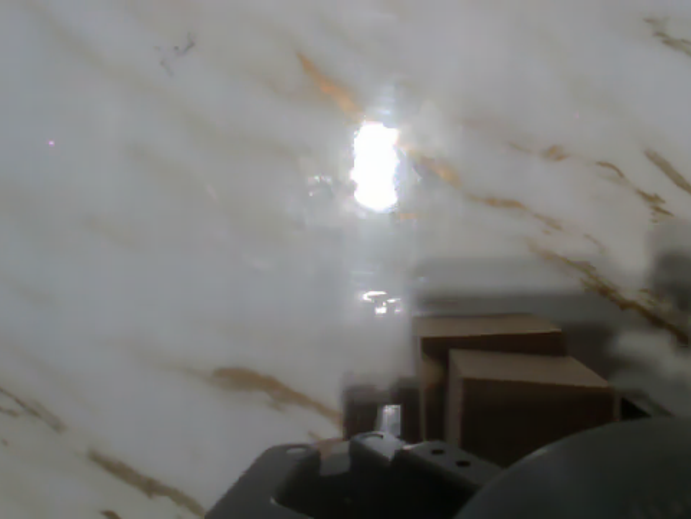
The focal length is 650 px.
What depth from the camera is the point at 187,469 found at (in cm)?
33.0

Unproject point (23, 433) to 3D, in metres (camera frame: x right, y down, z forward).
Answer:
(-0.157, 0.085, 0.335)

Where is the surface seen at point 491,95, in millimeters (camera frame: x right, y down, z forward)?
(70, -78, 308)

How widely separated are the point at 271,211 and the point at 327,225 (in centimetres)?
2.8

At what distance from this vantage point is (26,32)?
0.324 m

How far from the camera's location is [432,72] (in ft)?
1.015

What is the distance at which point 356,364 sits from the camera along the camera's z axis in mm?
321

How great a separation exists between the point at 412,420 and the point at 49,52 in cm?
24.8

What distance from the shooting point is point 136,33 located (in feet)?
1.049

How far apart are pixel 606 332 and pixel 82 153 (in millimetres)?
268

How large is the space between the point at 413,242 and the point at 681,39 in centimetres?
15.9

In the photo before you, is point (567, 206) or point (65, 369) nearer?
point (567, 206)

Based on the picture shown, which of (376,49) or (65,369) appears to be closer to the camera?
(376,49)

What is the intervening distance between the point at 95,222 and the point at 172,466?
12.5 centimetres

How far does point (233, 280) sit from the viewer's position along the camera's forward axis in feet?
1.058

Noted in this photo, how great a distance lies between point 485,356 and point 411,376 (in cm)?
10.6

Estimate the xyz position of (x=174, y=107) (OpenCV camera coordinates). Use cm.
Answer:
(-8.1, -7.3, 32.0)

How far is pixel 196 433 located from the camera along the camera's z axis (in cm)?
32.9

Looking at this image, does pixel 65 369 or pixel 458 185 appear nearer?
pixel 458 185

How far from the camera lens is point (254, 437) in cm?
32.7

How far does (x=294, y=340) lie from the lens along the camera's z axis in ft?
1.057
